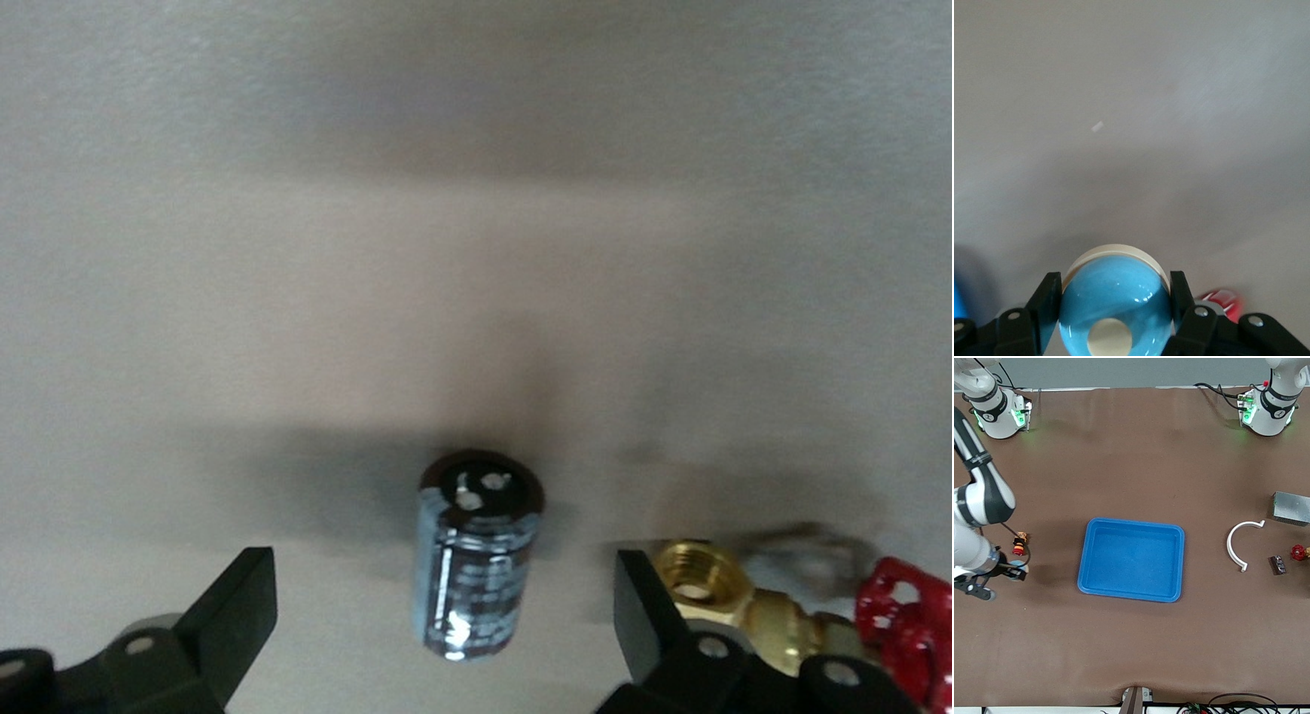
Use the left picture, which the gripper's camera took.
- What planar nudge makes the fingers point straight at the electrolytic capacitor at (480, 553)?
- Right 1.0cm, then up 2.2cm
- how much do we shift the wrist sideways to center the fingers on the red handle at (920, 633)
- Right 11.3cm
